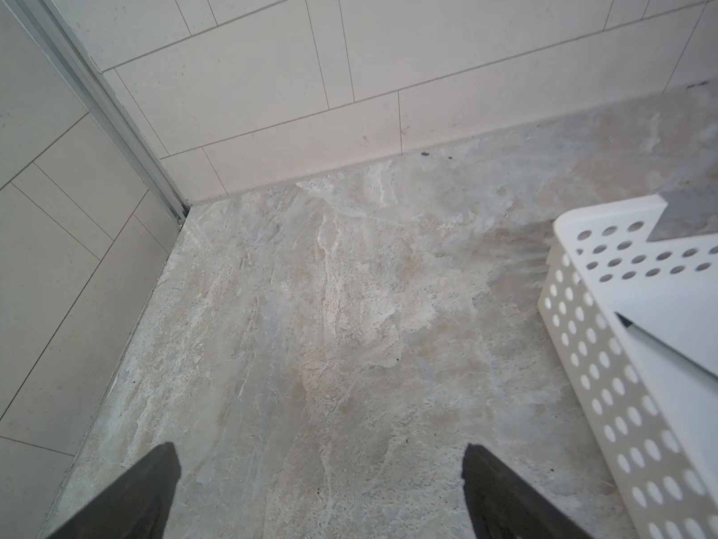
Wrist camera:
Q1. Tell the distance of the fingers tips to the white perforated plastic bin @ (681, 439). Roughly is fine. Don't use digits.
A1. Fifteen centimetres.

